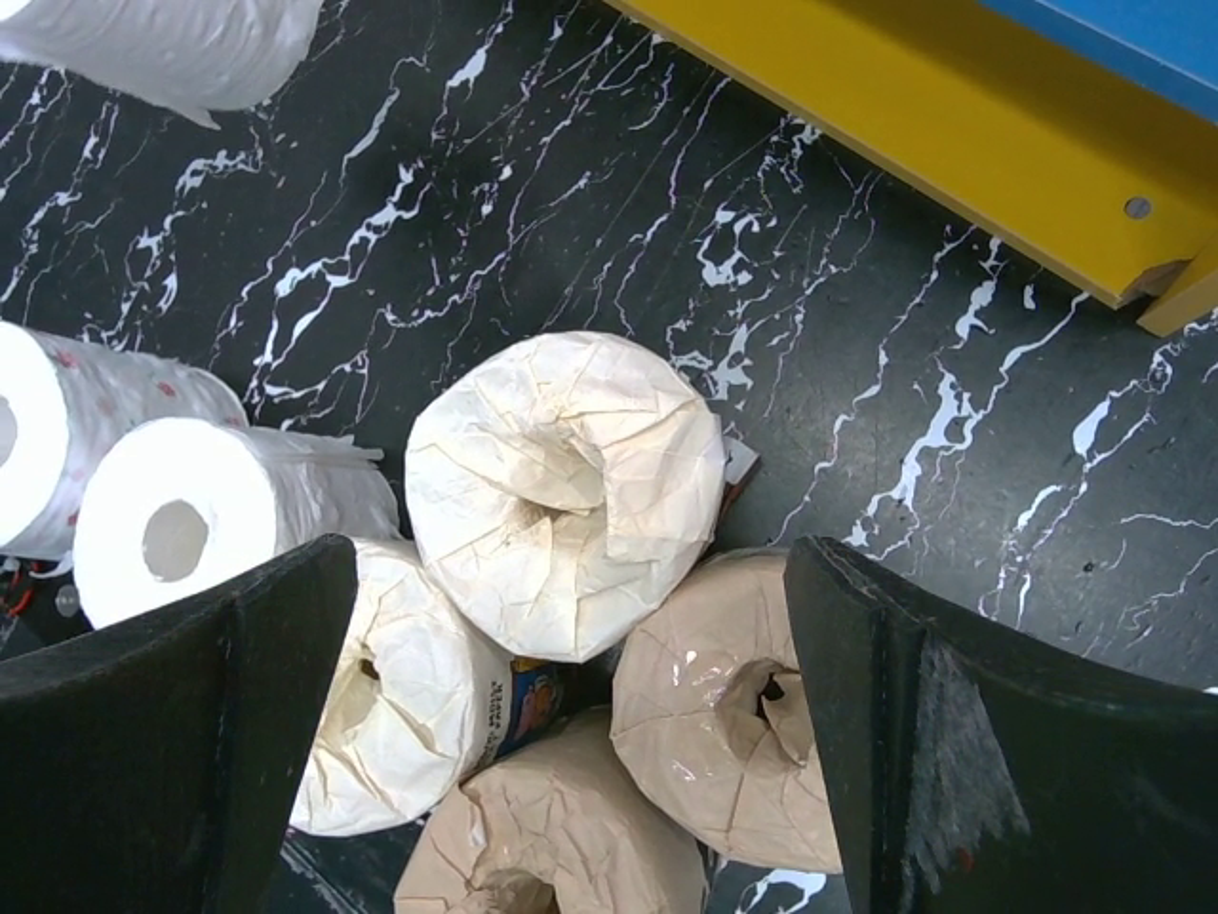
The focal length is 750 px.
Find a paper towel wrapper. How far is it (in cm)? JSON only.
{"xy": [564, 467], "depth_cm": 27.2}
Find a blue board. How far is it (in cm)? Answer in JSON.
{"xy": [1161, 46], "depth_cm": 20.1}
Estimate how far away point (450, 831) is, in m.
0.262
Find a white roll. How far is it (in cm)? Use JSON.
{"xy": [193, 499], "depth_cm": 32.3}
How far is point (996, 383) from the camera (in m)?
0.337
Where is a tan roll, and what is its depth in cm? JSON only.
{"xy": [552, 833], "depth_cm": 25.2}
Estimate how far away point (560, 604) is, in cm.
25.9
